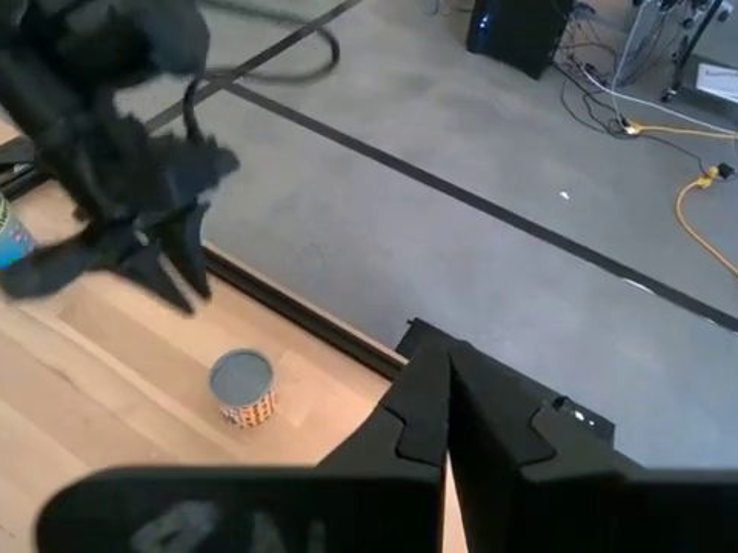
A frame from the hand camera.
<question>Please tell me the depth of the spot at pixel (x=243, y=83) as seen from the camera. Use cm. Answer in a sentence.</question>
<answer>The spot at pixel (x=243, y=83) is at a depth of 238.4 cm.</answer>
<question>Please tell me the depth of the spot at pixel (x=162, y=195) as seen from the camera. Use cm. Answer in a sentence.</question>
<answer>The spot at pixel (x=162, y=195) is at a depth of 33.8 cm.</answer>
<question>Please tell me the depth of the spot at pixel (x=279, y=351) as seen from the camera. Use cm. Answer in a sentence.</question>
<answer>The spot at pixel (x=279, y=351) is at a depth of 59.9 cm.</answer>
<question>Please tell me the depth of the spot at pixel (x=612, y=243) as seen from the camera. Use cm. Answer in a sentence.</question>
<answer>The spot at pixel (x=612, y=243) is at a depth of 194.7 cm.</answer>
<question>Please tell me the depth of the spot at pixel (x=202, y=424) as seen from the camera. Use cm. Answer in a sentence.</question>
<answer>The spot at pixel (x=202, y=424) is at a depth of 53.9 cm.</answer>
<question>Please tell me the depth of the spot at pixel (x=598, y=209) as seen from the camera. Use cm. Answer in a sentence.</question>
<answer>The spot at pixel (x=598, y=209) is at a depth of 206.0 cm.</answer>
